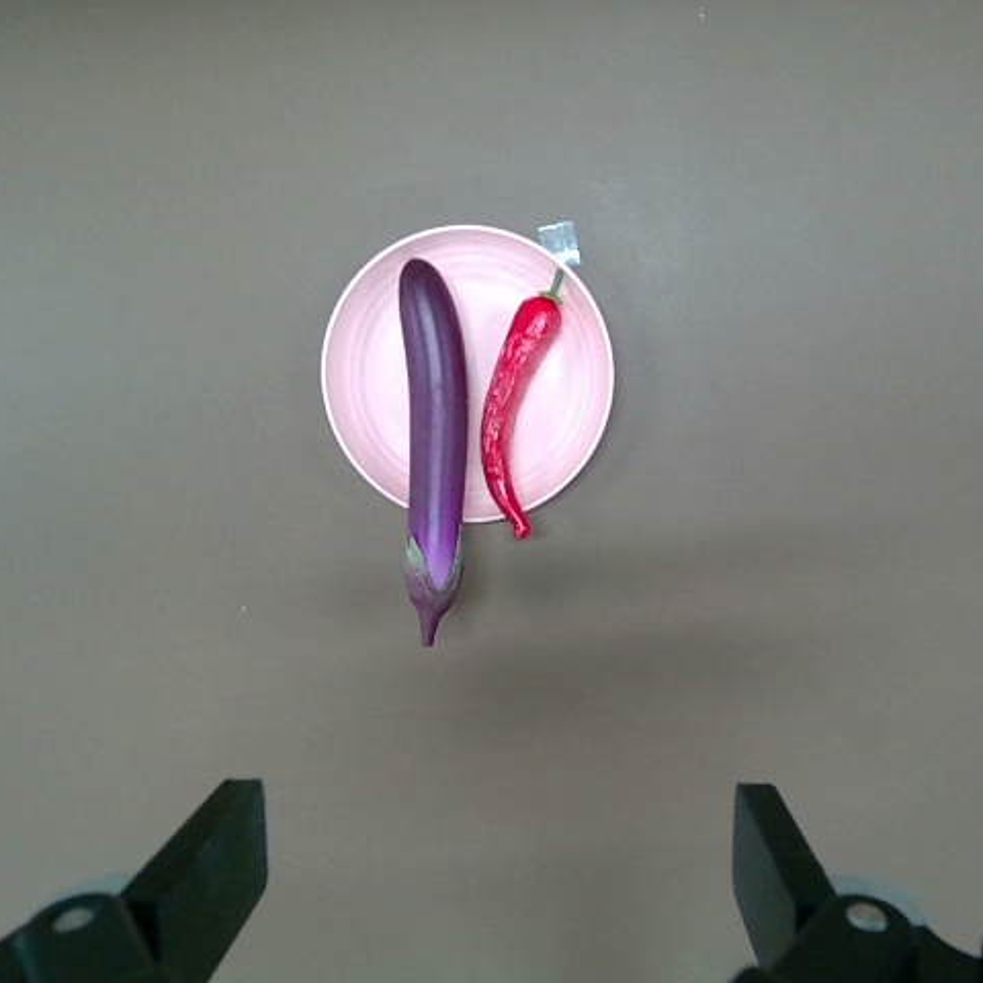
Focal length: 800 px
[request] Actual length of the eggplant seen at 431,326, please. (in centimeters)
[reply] 22.9 cm
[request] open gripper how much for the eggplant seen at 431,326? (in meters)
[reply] 0.036 m
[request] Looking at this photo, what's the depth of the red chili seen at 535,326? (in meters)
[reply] 0.518 m
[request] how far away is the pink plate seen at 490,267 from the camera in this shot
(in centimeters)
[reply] 53.6 cm
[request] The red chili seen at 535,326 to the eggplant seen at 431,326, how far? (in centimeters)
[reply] 6.7 cm
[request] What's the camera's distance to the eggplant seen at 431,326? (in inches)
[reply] 19.9 in
